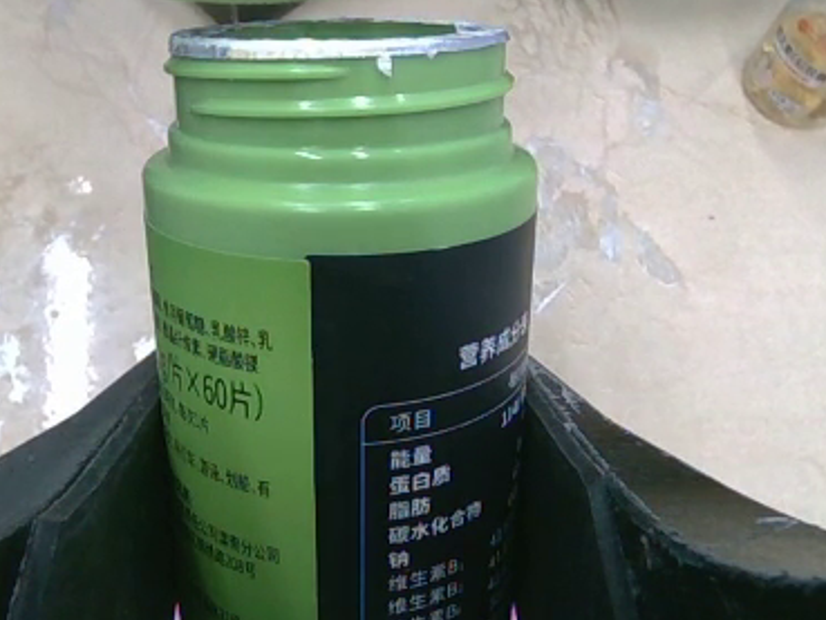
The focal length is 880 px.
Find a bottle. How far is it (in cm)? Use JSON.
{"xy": [341, 191], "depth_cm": 9.2}
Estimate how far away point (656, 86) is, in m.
0.42
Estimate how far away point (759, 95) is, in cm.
41.5
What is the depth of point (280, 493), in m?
0.10
